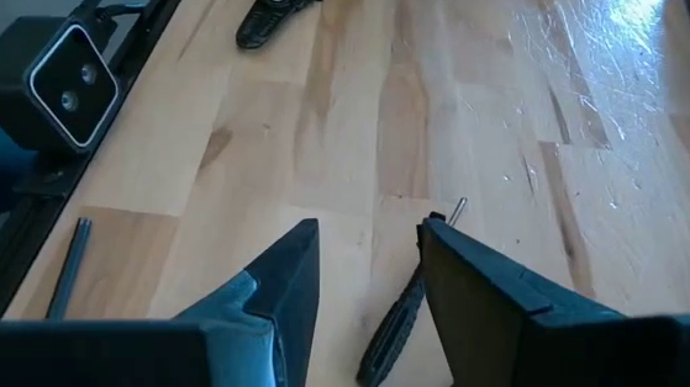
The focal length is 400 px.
**Question:** Where along the depth axis is the black-handled screwdriver near (395, 321), counting from the camera?
(1) 155 mm
(2) 317 mm
**Answer:** (1)

**Question:** Is the gripper pointing at the black-handled screwdriver near (395, 321) tightly enough, meaning within 38 mm?
(1) No
(2) Yes
**Answer:** (1)

**Question:** Is it a move to the right to line the TCP up with the thin dark rod near (68, 266)?
(1) No
(2) Yes
**Answer:** (1)

**Question:** What is the projected distance from the fingertips to the thin dark rod near (68, 266) along the approach direction?
(1) 69 mm
(2) 41 mm
**Answer:** (2)

**Question:** Give the up/down error between the gripper's forward axis and the thin dark rod near (68, 266), measured in the wrist camera view.
(1) up: 40 mm
(2) down: 40 mm
**Answer:** (2)

